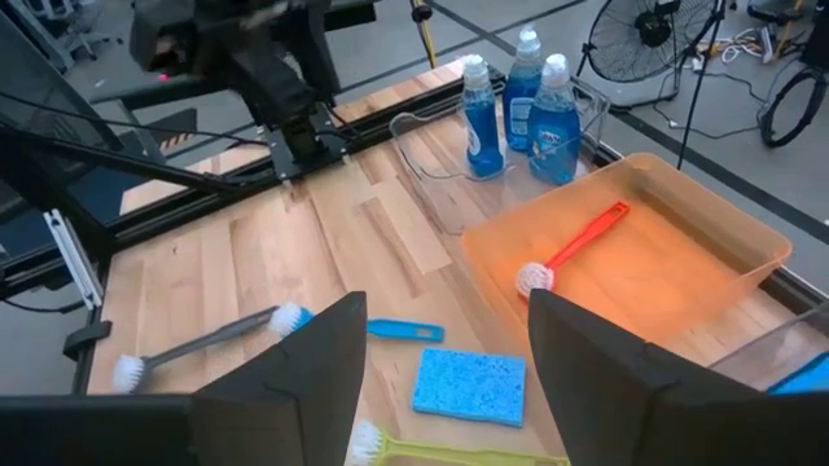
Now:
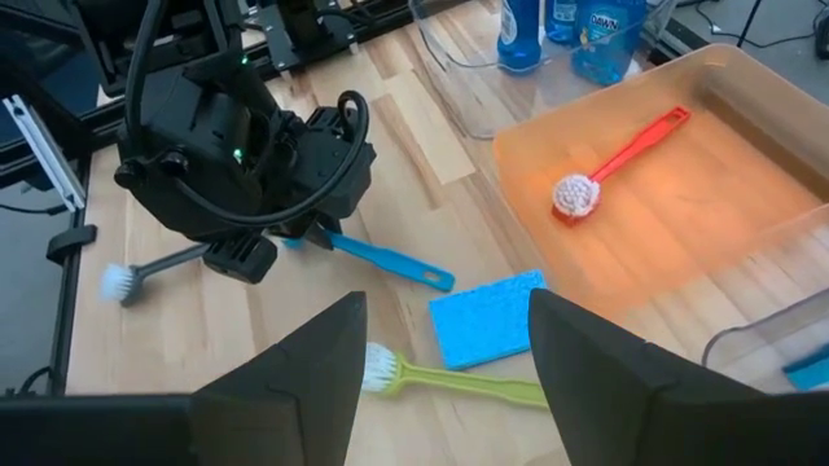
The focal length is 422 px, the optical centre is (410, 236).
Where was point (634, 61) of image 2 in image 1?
[580, 164]
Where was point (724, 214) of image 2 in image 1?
[664, 291]
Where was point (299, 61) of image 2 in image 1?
[299, 171]
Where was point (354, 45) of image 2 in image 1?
[346, 157]
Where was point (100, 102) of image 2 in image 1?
[123, 211]
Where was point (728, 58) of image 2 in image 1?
[650, 164]
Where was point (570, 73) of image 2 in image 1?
[530, 175]
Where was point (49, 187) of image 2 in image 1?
[65, 288]
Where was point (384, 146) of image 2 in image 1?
[372, 243]
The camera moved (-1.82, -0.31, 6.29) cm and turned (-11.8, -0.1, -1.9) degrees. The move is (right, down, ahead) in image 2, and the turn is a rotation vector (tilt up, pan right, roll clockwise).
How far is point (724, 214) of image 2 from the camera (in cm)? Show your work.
In image 1: (664, 291)
Lens distortion: small
Corrected for the turn = (664, 291) rotated by (11.8, 0.1, 1.9) degrees = (663, 212)
Parallax in x = 663 - 724 = -61 px
Pixels from centre = 663 - 410 = 253 px
Depth = (focal length × move right - pixels from centre × move ahead) / parallax = (422 × (-1.82) - 253 × 6.29) / (-61) = (-768.04 - 1591.37) / (-61) = -2359.41 / (-61) = 38.7 cm
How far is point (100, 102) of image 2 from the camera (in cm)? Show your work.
In image 1: (123, 211)
Lens distortion: small
Corrected for the turn = (123, 211) rotated by (11.8, 0.1, 1.9) degrees = (116, 111)
Parallax in x = 116 - 100 = 16 px
Pixels from centre = 116 - 410 = -294 px
Depth = (focal length × move right - pixels from centre × move ahead) / parallax = (422 × (-1.82) - (-294) × 6.29) / 16 = (-768.04 - (-1849.26)) / 16 = 1081.22 / 16 = 67.6 cm
